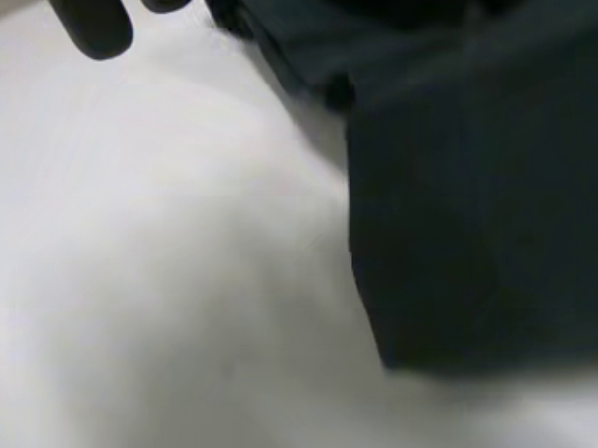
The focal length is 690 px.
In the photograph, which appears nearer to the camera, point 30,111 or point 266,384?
point 266,384

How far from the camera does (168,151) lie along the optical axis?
0.413 metres

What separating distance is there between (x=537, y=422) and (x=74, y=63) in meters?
0.424

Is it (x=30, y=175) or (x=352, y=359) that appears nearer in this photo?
(x=352, y=359)

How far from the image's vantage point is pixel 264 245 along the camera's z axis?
0.340 meters

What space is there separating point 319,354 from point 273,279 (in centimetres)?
4.9

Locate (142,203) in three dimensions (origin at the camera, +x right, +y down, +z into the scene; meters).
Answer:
(-0.085, -0.011, 0.382)

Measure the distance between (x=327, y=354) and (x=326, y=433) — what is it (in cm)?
3.5

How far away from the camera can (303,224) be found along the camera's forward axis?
345mm

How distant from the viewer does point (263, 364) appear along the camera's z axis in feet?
0.957

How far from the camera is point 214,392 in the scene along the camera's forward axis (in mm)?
287

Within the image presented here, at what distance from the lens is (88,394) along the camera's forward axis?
299mm

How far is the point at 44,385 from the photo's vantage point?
1.005 feet

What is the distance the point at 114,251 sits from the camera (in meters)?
0.359

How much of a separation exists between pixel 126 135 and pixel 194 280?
143 millimetres

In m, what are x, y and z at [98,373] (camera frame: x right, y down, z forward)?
(-0.085, 0.064, 0.306)

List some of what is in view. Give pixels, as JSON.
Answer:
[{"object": "cloth", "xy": [544, 188]}]
